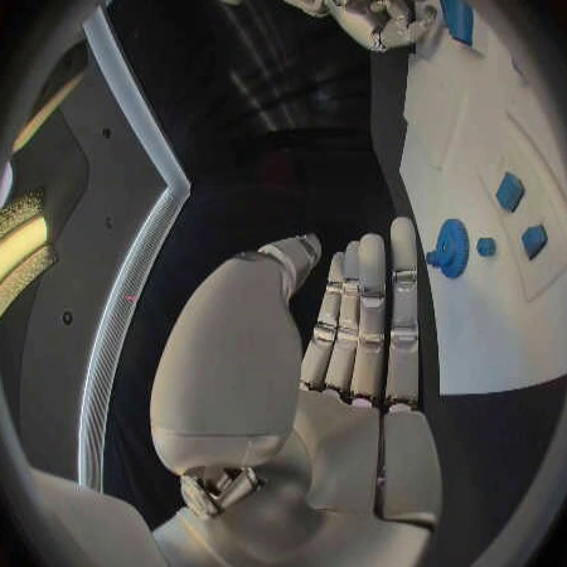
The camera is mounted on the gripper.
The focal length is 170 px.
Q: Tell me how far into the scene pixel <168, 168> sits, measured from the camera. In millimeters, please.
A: 1312 millimeters.
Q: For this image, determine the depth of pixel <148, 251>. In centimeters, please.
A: 117.0 centimeters.
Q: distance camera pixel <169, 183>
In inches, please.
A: 52.5 inches.
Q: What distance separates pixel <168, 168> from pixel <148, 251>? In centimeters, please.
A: 69.6 centimeters.
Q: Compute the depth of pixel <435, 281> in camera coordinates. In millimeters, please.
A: 206 millimeters.
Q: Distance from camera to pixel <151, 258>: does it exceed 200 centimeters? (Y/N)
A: N.
